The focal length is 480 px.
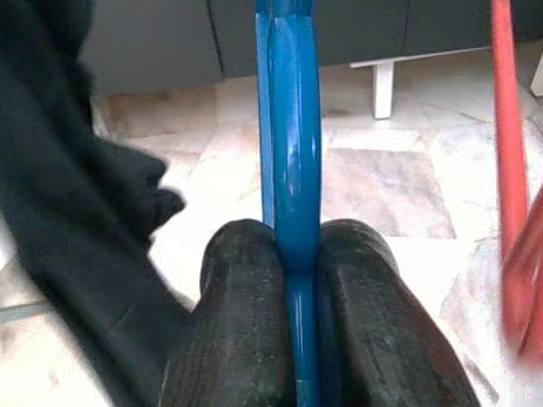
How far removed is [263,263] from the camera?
7.7 centimetres

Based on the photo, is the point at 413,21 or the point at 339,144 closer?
the point at 413,21

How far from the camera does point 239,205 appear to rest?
1.035m

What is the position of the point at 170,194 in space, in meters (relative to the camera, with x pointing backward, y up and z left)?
(-0.351, 0.007, 0.075)

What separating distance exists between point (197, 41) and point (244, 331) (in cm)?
95.2

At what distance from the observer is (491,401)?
2.354 feet

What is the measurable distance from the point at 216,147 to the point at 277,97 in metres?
1.104

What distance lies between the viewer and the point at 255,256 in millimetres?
79

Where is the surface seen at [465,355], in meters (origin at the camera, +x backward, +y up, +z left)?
(-0.771, -0.247, -0.314)

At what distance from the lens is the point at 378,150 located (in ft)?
3.636

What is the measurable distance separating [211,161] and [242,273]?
3.551 ft

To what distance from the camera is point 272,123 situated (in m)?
0.087

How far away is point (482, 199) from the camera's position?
0.980 meters

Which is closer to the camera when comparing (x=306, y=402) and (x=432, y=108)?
(x=306, y=402)

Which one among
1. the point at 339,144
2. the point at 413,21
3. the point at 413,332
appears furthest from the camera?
the point at 339,144

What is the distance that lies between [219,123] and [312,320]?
1183mm

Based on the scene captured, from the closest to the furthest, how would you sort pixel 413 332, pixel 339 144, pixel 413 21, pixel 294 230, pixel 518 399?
pixel 413 332 → pixel 294 230 → pixel 518 399 → pixel 413 21 → pixel 339 144

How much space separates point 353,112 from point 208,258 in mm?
1169

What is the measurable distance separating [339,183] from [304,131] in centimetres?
98.0

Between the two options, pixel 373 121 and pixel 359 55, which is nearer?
pixel 359 55

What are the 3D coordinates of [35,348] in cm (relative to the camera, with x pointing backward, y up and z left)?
(-84.4, -26.3, 42.7)

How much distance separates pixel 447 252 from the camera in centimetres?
90.5

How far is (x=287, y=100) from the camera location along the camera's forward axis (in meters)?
0.085
